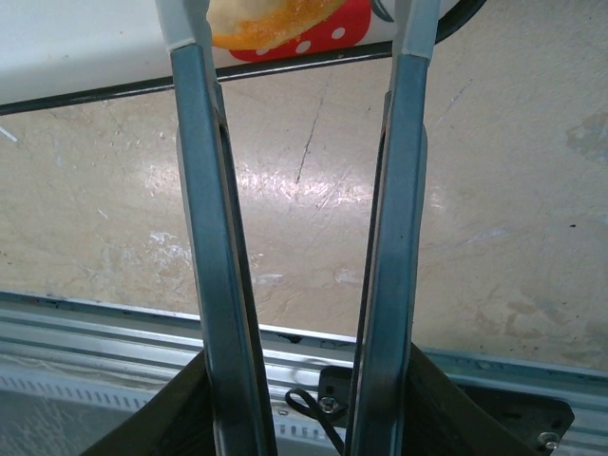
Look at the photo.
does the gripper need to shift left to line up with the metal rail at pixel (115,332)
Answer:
Yes.
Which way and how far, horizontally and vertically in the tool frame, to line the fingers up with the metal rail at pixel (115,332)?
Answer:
Left by 17.5 cm / down by 16.8 cm.
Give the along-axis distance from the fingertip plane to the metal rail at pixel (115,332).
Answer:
17.9 cm.
